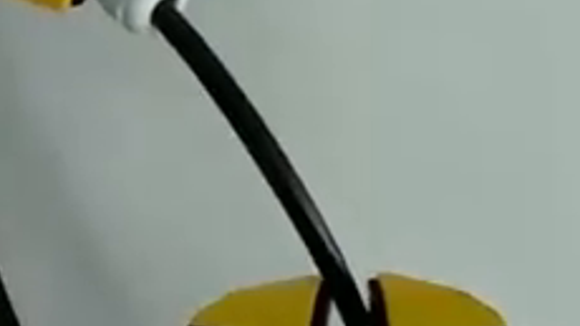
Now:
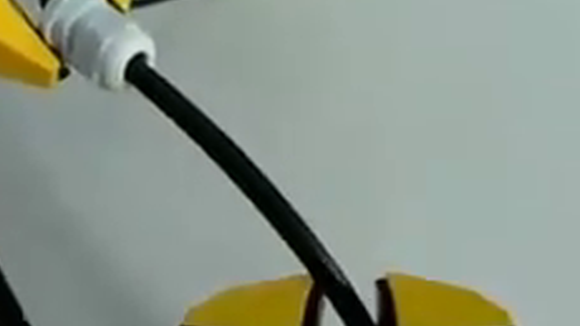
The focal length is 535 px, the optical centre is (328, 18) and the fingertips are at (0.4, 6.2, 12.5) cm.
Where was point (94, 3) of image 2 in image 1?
out of view
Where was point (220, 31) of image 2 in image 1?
out of view
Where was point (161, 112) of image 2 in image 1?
[183, 61]
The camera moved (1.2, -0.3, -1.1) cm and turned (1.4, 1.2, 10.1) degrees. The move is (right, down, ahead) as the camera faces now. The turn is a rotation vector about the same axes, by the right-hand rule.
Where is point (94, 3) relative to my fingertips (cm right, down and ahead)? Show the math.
In image 1: out of view, so can't triangulate
Depth by eye ≈ 13.2 cm
Right of the camera ≈ -6.2 cm
Down from the camera ≈ -0.4 cm
Offset = (right, down, depth) − fingertips = (-6.2, -0.4, 13.2) − (0.4, 6.2, 12.5) = (-6.6, -6.6, 0.7) cm
Is that point where the fingertips would close? no
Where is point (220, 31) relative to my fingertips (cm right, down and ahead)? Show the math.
In image 1: out of view, so can't triangulate
Depth by eye ≈ 34.8 cm
Right of the camera = (x − centre x) × depth ÷ focal length = (220 − 328) × 34.8 ÷ 535 = -7.0 cm
Down from the camera = (y − centre y) × depth ÷ focal length = (31 − 18) × 34.8 ÷ 535 = 0.8 cm
Offset = (right, down, depth) − fingertips = (-7.0, 0.8, 34.8) − (0.4, 6.2, 12.5) = (-7.4, -5.4, 22.3) cm
Is that point where the fingertips would close? no
